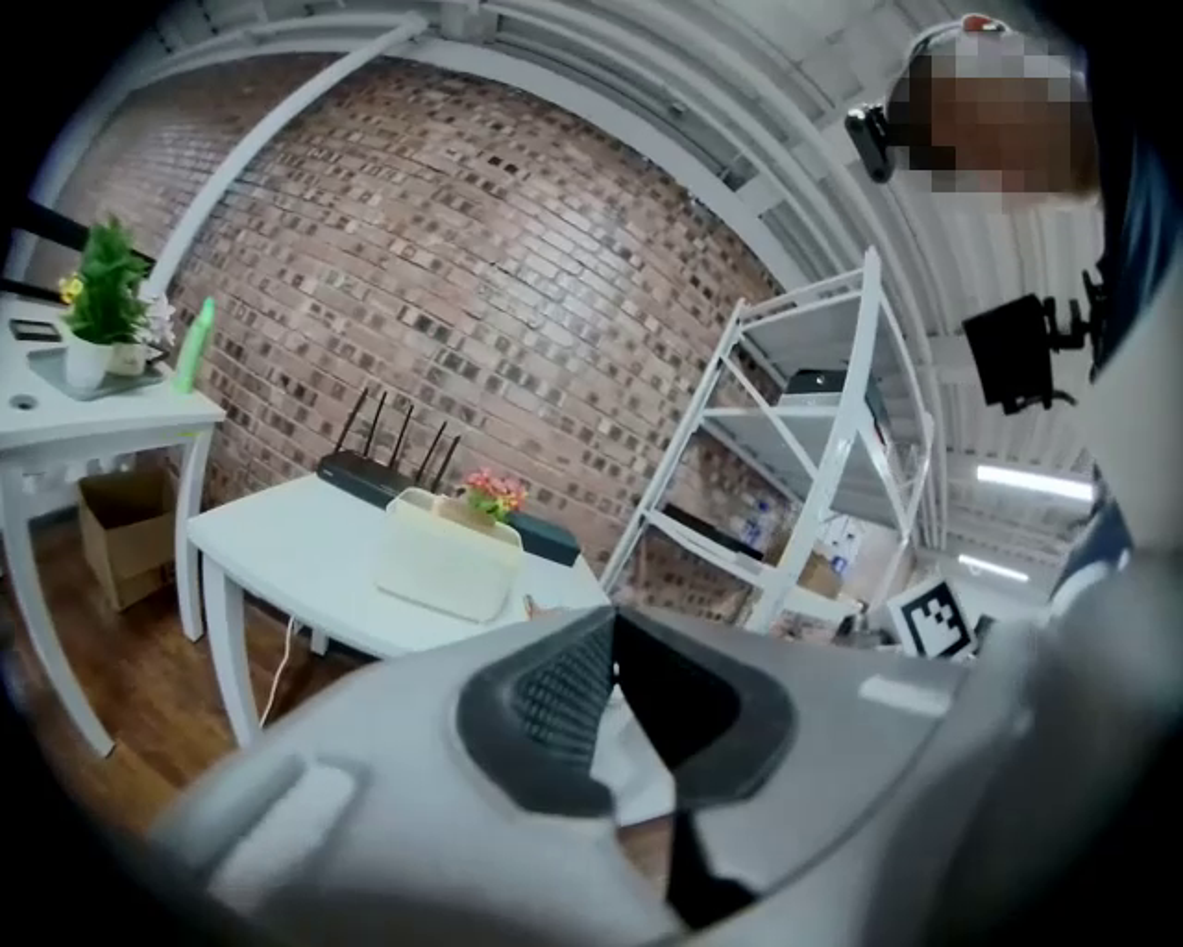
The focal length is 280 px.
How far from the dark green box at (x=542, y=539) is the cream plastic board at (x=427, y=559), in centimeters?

The estimated distance from the dark green box at (x=542, y=539) to the cream plastic board at (x=427, y=559) is 44.8 centimeters.

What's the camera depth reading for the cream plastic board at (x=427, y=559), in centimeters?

The distance between the camera and the cream plastic board at (x=427, y=559) comes out to 32.8 centimeters.

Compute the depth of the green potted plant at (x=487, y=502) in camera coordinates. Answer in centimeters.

The distance between the lens and the green potted plant at (x=487, y=502) is 59.8 centimeters.

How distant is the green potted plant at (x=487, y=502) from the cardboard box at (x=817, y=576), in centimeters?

The cardboard box at (x=817, y=576) and the green potted plant at (x=487, y=502) are 82.1 centimeters apart.

